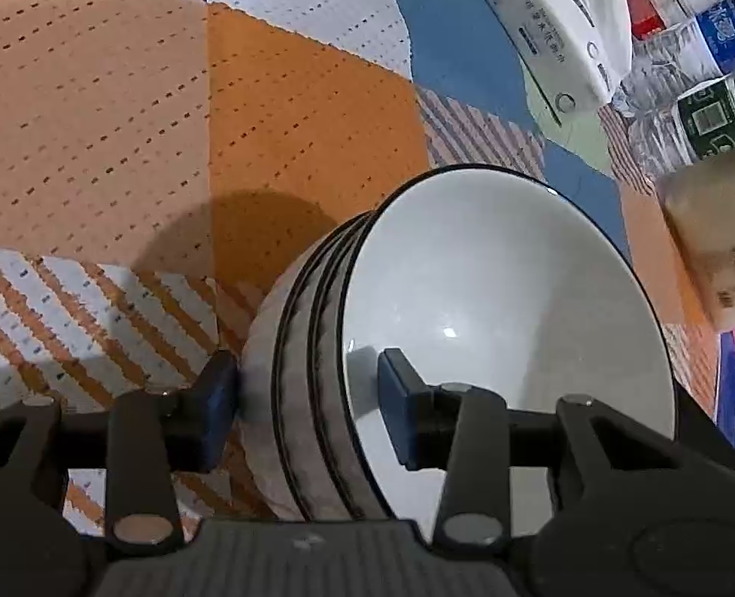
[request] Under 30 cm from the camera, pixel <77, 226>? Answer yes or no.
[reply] Yes.
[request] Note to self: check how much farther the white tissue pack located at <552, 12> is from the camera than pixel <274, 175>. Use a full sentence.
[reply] From the viewpoint, the white tissue pack located at <552, 12> is farther than pixel <274, 175> by approximately 12.1 cm.
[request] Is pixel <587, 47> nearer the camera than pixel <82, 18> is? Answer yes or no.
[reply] No.
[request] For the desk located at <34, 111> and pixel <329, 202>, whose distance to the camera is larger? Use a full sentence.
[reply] Depth comparison of the desk located at <34, 111> and pixel <329, 202>: the farther is pixel <329, 202>.
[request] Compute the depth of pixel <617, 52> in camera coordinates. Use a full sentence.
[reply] Looking through the camera, pixel <617, 52> is about 36.9 cm away.
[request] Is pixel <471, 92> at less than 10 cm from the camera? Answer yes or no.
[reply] No.
